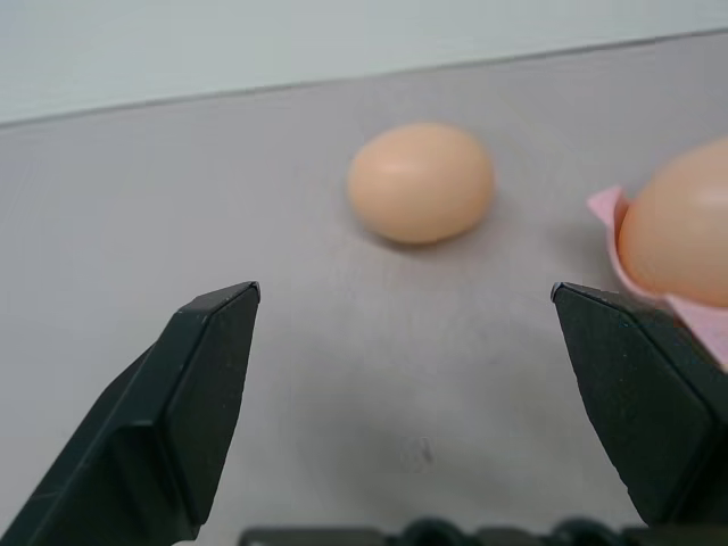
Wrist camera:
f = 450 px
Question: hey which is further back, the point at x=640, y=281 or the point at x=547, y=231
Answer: The point at x=547, y=231.

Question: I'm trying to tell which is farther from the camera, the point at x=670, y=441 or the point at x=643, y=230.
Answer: The point at x=643, y=230.

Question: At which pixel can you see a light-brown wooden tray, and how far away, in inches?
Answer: No light-brown wooden tray in view.

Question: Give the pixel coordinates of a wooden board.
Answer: Wooden board not visible.

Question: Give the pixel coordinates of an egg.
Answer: x=421, y=183

